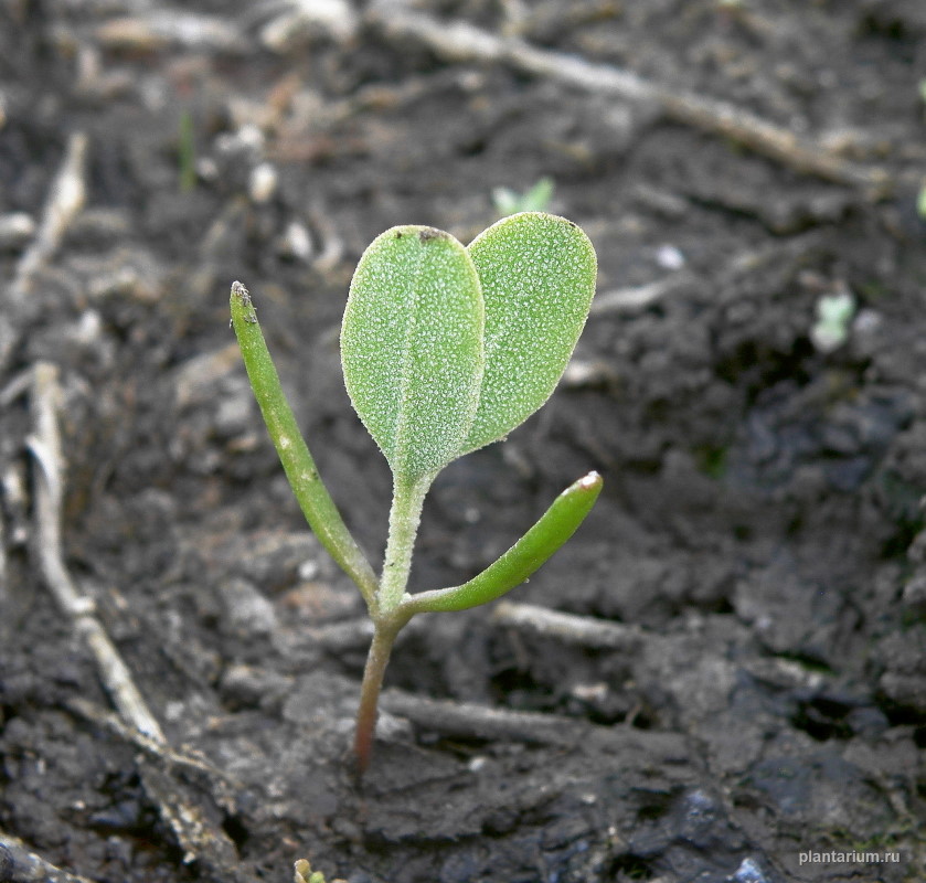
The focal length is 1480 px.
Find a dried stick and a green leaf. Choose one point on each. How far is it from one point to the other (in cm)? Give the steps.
Dried stick: at (54, 557), depth ≈ 6.3 cm
Green leaf: at (297, 448), depth ≈ 5.1 cm
Difference in the image plane ≈ 1.3 cm
Depth difference = 6.3 - 5.1 = 1.2 cm
Straight-line distance = sqrt(difference in the image plane^2 + depth difference^2) = sqrt(1.3^2 + 1.2^2) = 1.8 cm
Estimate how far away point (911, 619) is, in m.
0.059
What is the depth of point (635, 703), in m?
0.060
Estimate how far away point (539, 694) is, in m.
0.062
